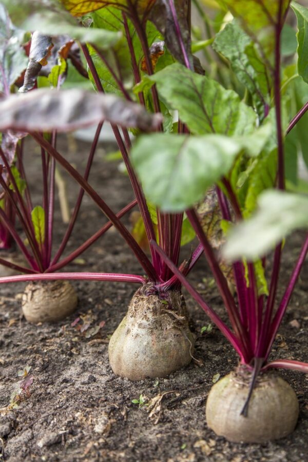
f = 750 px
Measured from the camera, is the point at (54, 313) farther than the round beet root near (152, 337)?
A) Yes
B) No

A

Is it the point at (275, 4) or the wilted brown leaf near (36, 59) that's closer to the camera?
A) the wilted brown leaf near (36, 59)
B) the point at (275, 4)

B

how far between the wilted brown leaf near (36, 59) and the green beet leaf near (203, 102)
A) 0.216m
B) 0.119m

A

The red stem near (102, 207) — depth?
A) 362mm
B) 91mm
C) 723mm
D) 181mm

C

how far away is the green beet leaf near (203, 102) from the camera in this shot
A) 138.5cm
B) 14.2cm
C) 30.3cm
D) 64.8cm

D

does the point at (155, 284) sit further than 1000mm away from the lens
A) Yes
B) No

B

